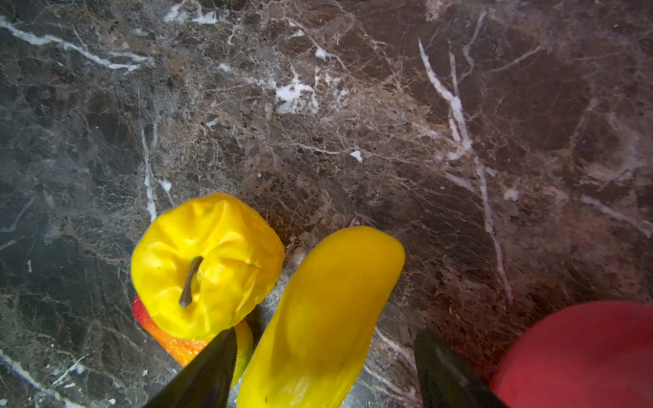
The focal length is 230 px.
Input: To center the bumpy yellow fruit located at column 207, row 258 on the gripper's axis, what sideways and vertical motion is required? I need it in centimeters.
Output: left 4.7 cm, up 2.7 cm
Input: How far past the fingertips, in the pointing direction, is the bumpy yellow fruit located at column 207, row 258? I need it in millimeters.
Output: approximately 15 mm
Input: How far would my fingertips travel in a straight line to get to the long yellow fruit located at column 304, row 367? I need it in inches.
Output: approximately 0.6 in
